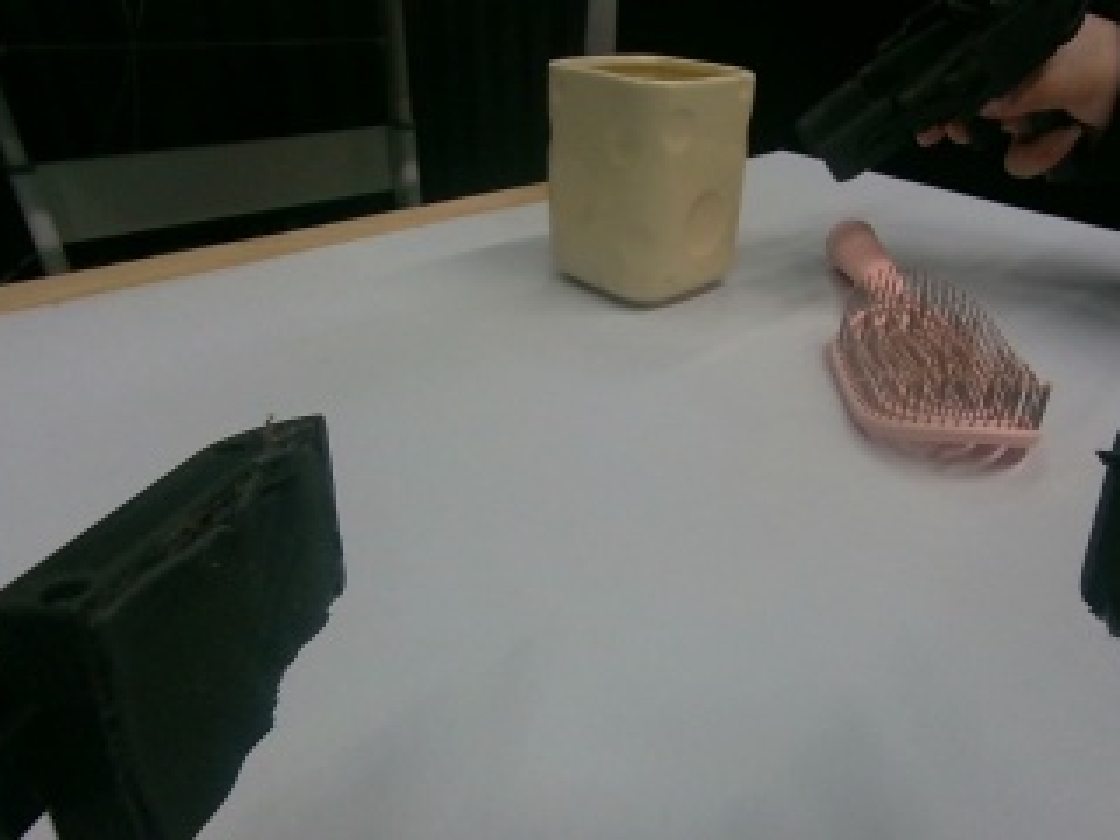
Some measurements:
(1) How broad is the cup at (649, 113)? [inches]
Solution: ~3.8 inches
